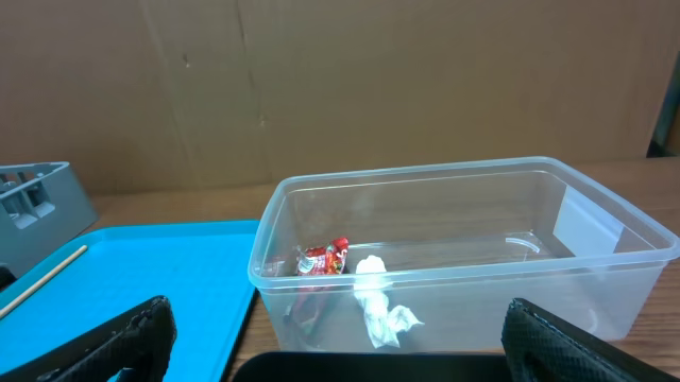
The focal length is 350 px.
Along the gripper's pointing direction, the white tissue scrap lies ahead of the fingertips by 137 mm.
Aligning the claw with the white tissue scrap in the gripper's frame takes 47 mm right and 142 mm down.
